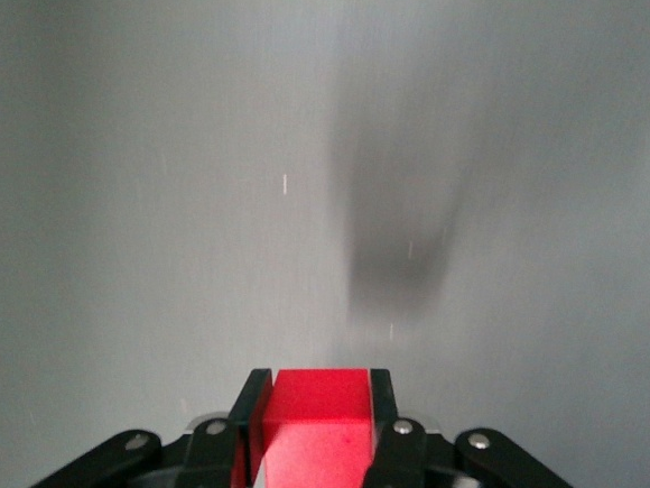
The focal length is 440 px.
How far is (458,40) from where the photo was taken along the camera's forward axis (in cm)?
19.3

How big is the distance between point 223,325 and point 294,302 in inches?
1.74

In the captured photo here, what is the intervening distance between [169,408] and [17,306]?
0.365ft

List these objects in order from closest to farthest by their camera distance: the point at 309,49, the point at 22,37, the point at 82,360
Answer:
the point at 309,49 → the point at 22,37 → the point at 82,360

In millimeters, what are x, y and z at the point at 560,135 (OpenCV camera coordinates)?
(108, -50, 195)

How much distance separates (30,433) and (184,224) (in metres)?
0.186

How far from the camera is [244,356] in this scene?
0.248 metres

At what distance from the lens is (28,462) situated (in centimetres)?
29.4

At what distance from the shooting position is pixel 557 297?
21.1cm

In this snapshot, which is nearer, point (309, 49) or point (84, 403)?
point (309, 49)

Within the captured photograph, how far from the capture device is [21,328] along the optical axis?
27.0 cm

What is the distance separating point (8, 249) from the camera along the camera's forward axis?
25.8 cm

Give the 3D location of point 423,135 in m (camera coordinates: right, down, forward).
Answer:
(0.047, -0.052, 0.205)

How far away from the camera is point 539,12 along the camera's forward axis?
0.608ft

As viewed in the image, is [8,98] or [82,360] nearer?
[8,98]

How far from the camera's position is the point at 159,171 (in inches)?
9.11

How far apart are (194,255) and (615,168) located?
0.701ft
